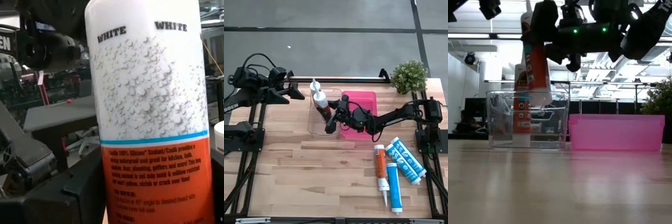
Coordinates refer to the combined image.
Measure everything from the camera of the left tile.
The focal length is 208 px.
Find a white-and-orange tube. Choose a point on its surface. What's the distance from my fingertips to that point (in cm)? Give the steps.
Where the fingertips would meet: at (156, 151), depth ≈ 10.9 cm
White-and-orange tube: at (149, 116), depth ≈ 6.9 cm
Ahead = object depth - fingertip depth = 6.9 - 10.9 = -4.0 cm
Right of the fingertips ≈ -0.6 cm
Down from the fingertips ≈ -1.8 cm
Distance = √(ahead² + right² + down²) = √((-4.0)² + (-0.6)² + (-1.8)²) = 4.4 cm
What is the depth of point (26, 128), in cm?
70.9
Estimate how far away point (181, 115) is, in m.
0.070
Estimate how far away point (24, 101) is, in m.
3.126
